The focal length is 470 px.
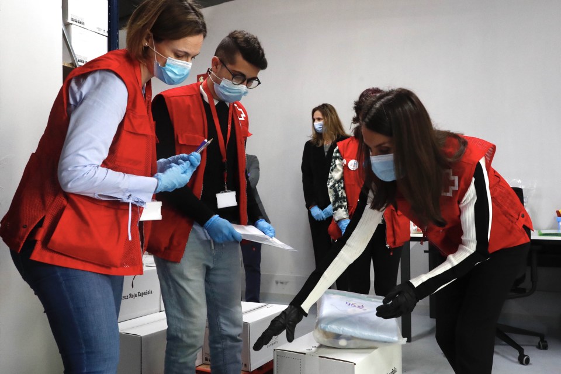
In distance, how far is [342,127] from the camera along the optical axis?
3494 mm

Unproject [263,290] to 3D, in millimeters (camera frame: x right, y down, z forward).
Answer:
(-159, 991, 4473)

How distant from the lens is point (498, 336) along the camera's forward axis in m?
2.84

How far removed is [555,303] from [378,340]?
251 cm

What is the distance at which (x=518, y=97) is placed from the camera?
11.6ft

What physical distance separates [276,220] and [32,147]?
9.58 feet

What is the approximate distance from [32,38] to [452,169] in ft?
4.95

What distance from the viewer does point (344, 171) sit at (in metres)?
2.64

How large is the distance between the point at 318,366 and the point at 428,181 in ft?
2.35

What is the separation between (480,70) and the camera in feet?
11.9

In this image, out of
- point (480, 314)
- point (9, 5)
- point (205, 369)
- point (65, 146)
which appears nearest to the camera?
point (65, 146)

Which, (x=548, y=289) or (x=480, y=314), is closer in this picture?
(x=480, y=314)

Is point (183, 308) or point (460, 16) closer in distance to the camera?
point (183, 308)

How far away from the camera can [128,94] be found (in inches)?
42.8

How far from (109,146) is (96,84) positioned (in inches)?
5.5

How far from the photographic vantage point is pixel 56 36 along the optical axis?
178 centimetres

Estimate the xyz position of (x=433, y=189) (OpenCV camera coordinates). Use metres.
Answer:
(0.41, 0.01, 1.27)

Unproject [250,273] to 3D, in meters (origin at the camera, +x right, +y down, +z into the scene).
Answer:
(-0.24, 0.71, 3.80)

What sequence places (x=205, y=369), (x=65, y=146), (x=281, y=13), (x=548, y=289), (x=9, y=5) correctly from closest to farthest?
1. (x=65, y=146)
2. (x=9, y=5)
3. (x=205, y=369)
4. (x=548, y=289)
5. (x=281, y=13)

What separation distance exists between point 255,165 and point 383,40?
1.51 metres

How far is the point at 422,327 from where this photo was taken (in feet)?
10.9

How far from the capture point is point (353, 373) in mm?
1447

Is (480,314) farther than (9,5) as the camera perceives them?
No
